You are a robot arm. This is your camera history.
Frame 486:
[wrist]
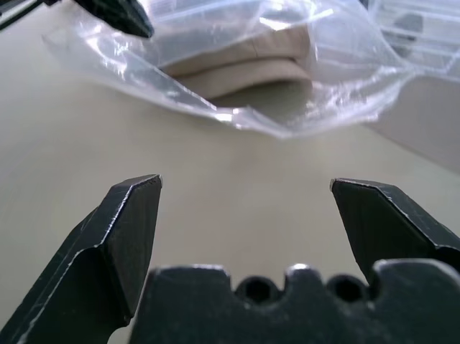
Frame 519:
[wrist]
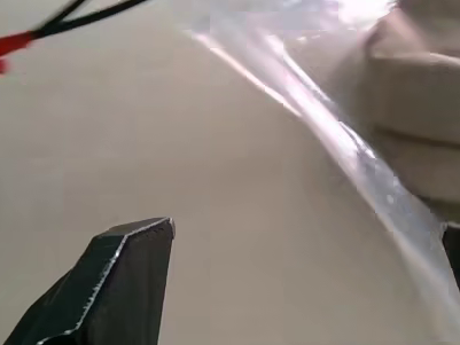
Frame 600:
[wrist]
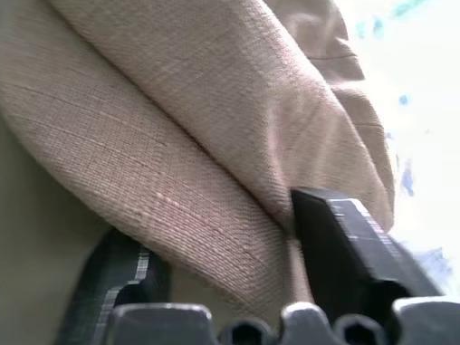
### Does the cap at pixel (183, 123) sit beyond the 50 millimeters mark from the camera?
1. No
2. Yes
2

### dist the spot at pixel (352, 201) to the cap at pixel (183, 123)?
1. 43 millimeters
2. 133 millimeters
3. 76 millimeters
1

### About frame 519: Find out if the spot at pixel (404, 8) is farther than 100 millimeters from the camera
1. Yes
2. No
1

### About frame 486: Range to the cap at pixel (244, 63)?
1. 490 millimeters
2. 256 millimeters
2

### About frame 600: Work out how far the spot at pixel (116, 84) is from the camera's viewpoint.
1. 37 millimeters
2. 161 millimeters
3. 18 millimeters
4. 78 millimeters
4

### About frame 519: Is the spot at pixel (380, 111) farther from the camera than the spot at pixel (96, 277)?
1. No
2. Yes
2

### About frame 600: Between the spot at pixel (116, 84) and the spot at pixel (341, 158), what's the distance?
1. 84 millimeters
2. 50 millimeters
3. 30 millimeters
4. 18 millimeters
1

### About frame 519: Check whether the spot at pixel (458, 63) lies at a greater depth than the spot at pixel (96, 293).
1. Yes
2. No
1

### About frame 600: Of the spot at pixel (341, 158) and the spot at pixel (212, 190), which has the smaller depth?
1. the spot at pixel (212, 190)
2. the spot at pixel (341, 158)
1

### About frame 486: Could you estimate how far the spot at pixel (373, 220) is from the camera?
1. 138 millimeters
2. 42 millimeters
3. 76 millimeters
3

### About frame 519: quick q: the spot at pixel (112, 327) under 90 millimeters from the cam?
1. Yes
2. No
1

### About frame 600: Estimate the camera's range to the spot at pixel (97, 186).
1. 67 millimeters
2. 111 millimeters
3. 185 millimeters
1

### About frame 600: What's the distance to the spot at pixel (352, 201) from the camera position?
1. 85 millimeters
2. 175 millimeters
1

